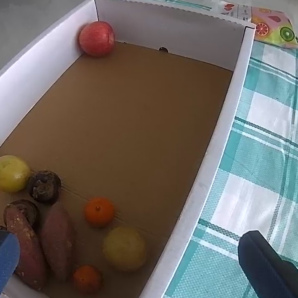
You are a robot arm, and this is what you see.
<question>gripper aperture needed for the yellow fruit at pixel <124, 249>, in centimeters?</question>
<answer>Best guess: 4.7 centimeters.</answer>
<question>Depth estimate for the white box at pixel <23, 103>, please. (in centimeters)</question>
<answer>I'd say 38.5 centimeters.</answer>
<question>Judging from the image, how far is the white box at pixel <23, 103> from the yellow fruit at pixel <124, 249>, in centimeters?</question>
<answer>Looks like 27.6 centimeters.</answer>
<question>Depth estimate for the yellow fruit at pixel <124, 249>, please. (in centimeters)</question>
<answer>Looks like 25.2 centimeters.</answer>
